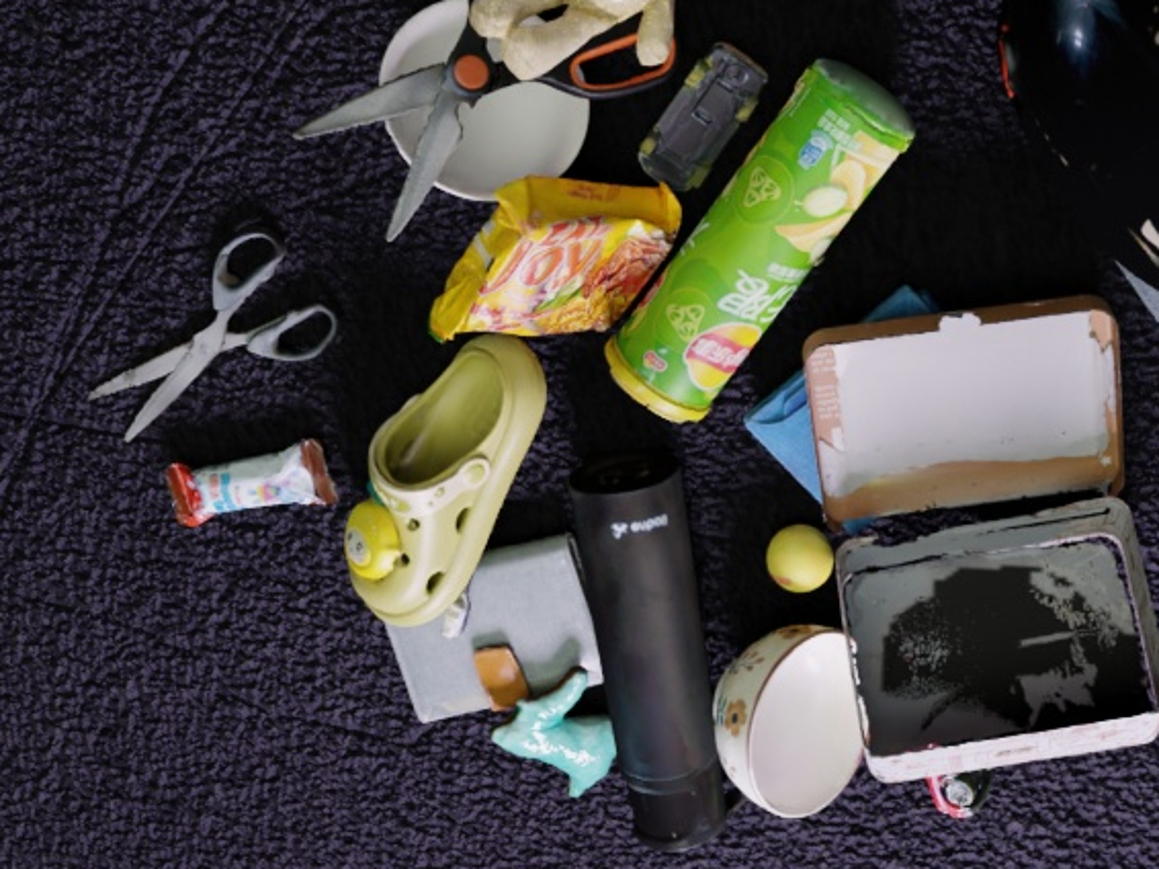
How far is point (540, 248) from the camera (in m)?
1.03
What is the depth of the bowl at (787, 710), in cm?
113.9
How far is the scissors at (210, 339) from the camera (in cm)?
114.8
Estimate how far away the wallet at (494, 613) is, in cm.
116.9
